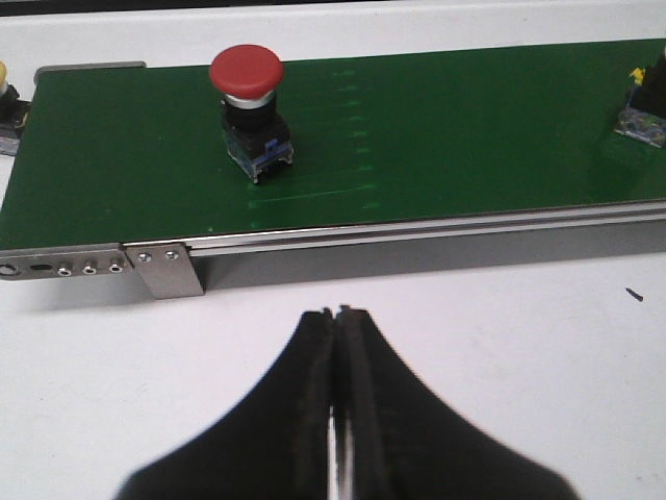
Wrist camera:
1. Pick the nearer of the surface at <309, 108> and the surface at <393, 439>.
The surface at <393, 439> is the nearer one.
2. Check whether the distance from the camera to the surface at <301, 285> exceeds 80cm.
No
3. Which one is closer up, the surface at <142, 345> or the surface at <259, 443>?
The surface at <259, 443>.
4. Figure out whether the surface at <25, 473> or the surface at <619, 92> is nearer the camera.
I'd say the surface at <25, 473>.
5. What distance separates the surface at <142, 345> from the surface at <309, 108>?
Best guess: 19.4cm.
